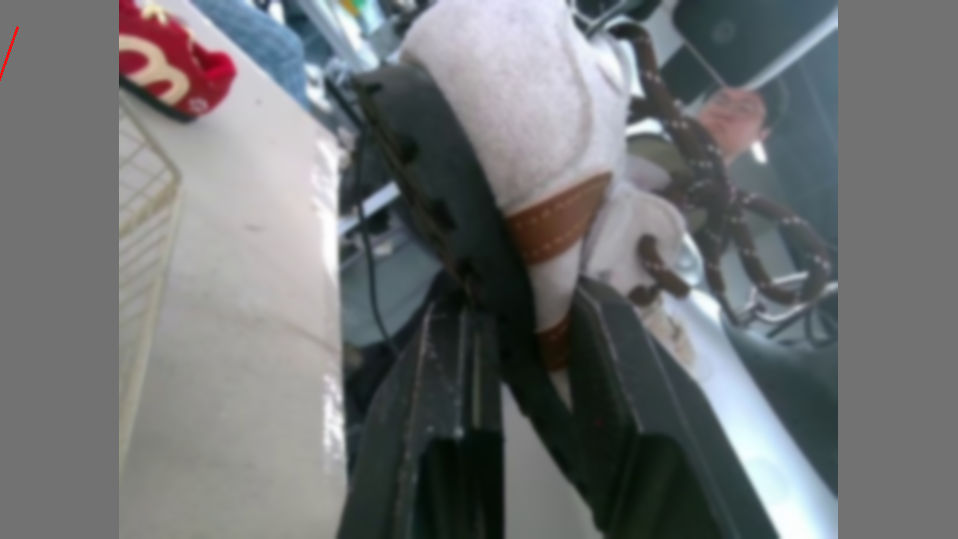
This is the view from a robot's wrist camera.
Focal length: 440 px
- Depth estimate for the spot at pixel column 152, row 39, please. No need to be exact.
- Around 36 cm.
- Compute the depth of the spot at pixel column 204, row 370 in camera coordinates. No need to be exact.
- Around 29 cm.
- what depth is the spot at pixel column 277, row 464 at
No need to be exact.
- Around 30 cm.
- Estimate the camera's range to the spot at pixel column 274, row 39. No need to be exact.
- Around 113 cm.
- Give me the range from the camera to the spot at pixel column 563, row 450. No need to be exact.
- Around 11 cm.
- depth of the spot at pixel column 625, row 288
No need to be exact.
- Around 12 cm.
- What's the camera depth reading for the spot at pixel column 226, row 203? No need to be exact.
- Around 39 cm.
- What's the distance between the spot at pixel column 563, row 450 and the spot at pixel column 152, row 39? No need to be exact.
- Around 44 cm.
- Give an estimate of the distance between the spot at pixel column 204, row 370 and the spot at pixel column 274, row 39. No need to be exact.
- Around 112 cm.
